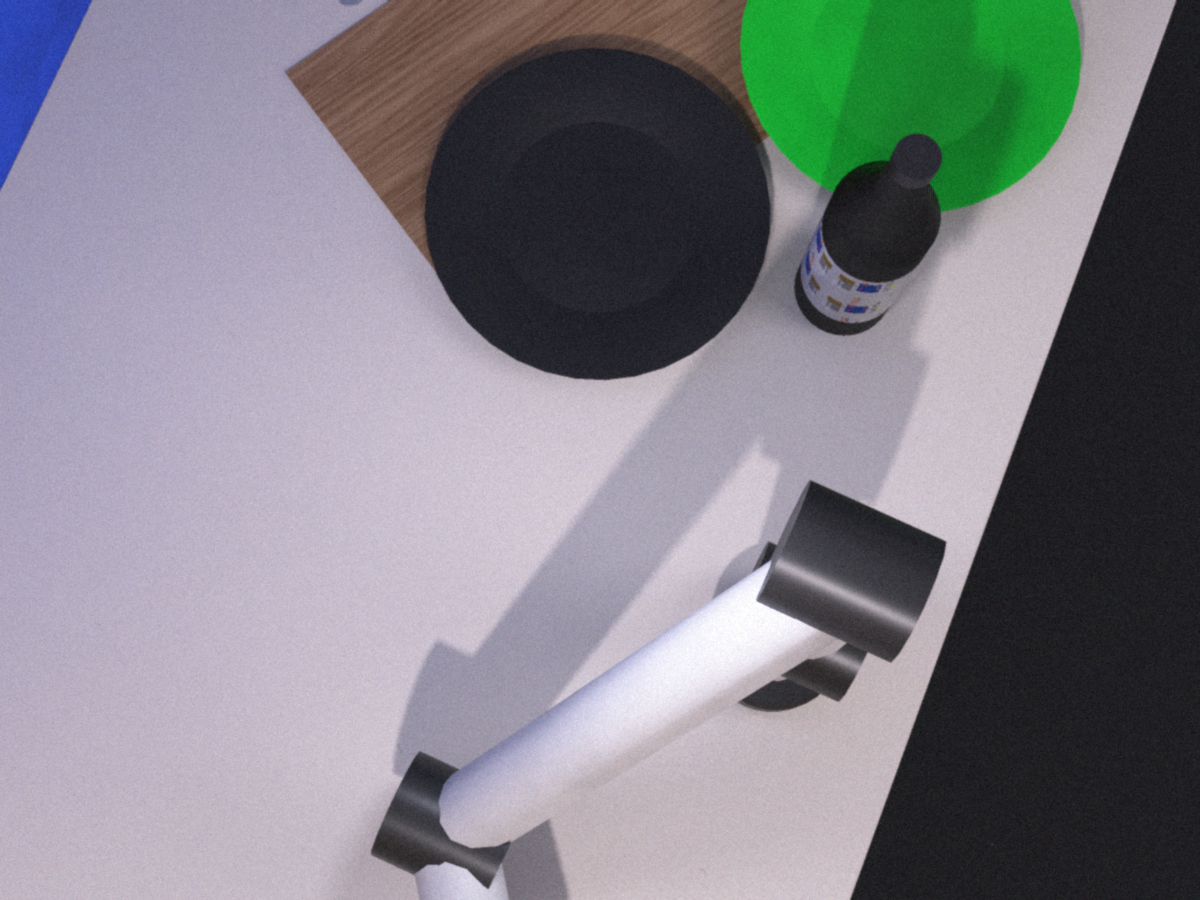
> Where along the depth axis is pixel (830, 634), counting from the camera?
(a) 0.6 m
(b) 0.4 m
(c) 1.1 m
(c) 1.1 m
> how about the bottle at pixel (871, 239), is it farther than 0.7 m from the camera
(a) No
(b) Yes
(b) Yes
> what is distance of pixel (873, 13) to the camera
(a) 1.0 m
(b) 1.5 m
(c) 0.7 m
(b) 1.5 m
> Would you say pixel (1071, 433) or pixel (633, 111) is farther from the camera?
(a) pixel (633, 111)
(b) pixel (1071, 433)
(b) pixel (1071, 433)
